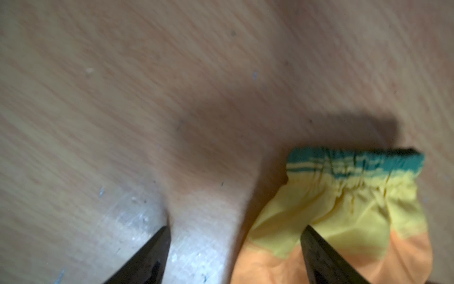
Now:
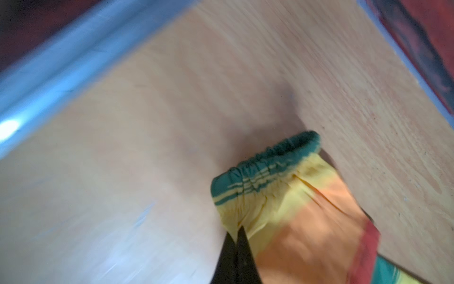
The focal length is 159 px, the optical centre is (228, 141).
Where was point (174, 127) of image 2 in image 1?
[62, 167]
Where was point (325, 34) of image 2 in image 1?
out of view
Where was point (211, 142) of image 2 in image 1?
[130, 179]
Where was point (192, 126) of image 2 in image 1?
[92, 159]
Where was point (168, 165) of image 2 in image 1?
[70, 223]
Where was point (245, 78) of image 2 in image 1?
[170, 57]
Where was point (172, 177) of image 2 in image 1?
[81, 239]
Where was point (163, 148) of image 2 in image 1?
[53, 201]
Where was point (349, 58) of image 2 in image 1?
out of view
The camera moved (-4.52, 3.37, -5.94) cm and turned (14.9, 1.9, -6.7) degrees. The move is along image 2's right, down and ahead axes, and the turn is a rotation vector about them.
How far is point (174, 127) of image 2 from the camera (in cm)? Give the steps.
Same point in image 1: (62, 167)
Lens distortion: small
With the camera's turn undone = (62, 167) rotated by (-14.9, -1.9, 6.7) degrees = (34, 191)
Parallax in x = 34 - 174 = -140 px
Pixels from centre = 34 - 228 = -194 px
Depth = (focal length × move right - pixels from centre × move ahead) / parallax = (159 × (-4.52) - (-194) × (-5.94)) / (-140) = (-718.68 - 1152.36) / (-140) = -1871.04 / (-140) = 13.4 cm
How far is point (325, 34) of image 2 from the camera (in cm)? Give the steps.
Same point in image 1: out of view, so can't triangulate
Depth ≈ 17.3 cm
